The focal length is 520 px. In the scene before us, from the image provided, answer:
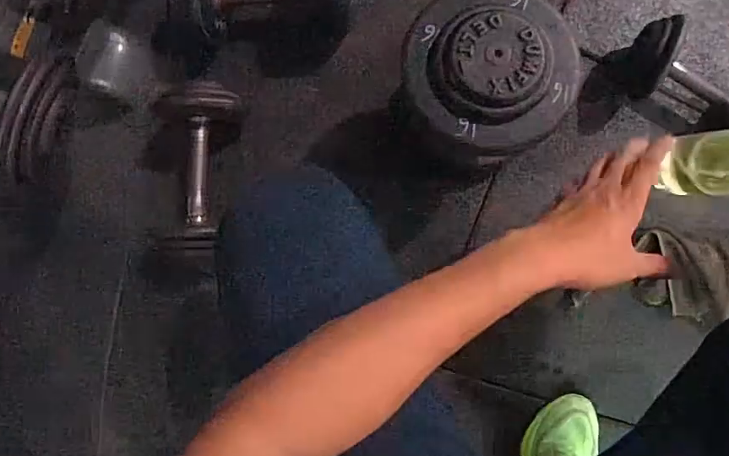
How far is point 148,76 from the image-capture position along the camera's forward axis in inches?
27.80

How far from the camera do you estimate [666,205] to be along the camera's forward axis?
75.1cm

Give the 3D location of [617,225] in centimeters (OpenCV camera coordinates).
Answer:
(19.3, -0.2, 37.0)

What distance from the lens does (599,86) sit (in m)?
0.691

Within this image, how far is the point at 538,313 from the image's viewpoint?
2.403ft

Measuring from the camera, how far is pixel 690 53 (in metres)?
0.660

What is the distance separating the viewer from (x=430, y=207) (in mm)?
694

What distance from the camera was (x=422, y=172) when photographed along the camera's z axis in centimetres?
68.3

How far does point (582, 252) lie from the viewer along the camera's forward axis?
35.8 centimetres

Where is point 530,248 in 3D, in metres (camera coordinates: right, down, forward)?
(0.116, 0.014, 0.354)

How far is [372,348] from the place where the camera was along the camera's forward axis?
0.343m
